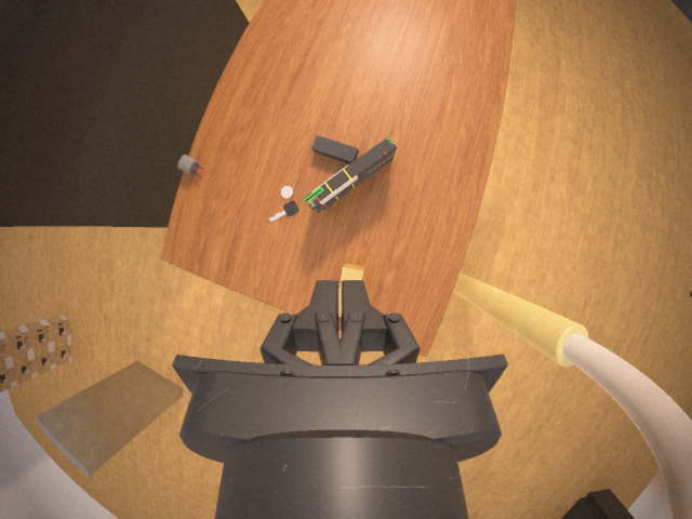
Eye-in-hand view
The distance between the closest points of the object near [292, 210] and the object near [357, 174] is 2.6 centimetres.
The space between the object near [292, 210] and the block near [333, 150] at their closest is 8.7 centimetres.
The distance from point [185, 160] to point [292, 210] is 22.5 centimetres.
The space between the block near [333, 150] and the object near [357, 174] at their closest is 1.2 centimetres.
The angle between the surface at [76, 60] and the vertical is 0°.
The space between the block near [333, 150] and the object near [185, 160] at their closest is 20.4 centimetres.
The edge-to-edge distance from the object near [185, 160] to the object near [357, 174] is 21.8 centimetres.
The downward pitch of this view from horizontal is 84°.
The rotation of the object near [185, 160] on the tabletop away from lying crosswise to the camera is 29°.
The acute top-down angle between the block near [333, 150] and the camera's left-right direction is 21°.
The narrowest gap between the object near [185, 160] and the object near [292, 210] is 16.1 centimetres.
